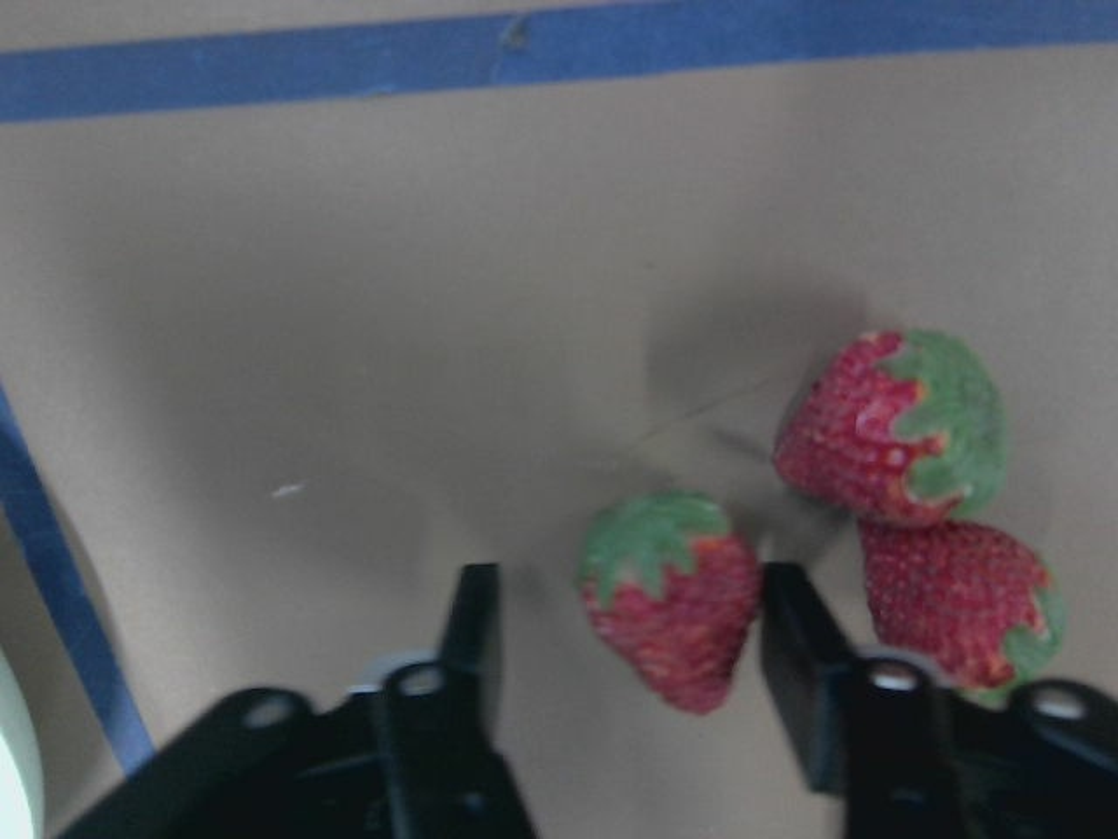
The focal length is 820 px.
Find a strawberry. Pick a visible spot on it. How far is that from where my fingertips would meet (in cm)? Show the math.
Where the fingertips would meet: at (631, 614), depth ~ 15.9 cm
Strawberry: at (669, 584), depth ~ 13.2 cm
Forward = object depth - fingertip depth = 13.2 - 15.9 = -2.7 cm
Right of the fingertips ~ 0.4 cm
Down from the fingertips ~ -1.1 cm
Total distance = sqrt(forward**2 + right**2 + down**2) = sqrt((-2.7)**2 + 0.4**2 + (-1.1)**2) = 2.9 cm
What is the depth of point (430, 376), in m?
0.143
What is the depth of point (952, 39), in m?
0.119
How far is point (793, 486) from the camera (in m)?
0.155
